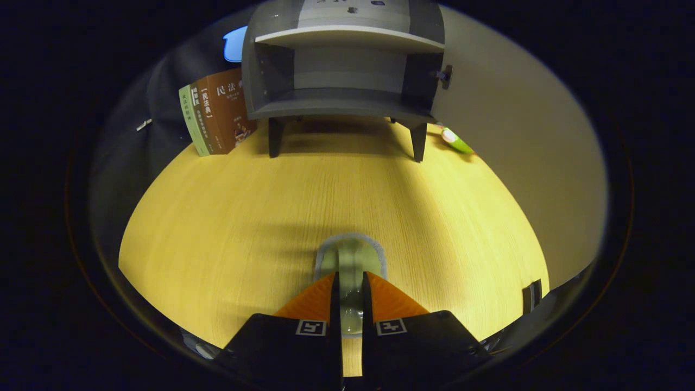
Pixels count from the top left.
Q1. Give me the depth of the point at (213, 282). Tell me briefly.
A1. Roughly 168mm from the viewpoint.

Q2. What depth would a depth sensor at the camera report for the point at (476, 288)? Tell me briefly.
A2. Estimated at 187mm.

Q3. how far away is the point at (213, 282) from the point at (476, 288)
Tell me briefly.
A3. Approximately 383mm.

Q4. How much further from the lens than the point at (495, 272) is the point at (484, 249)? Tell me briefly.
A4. Around 34mm deeper.

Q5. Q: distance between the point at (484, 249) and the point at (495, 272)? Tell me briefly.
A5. Roughly 54mm.

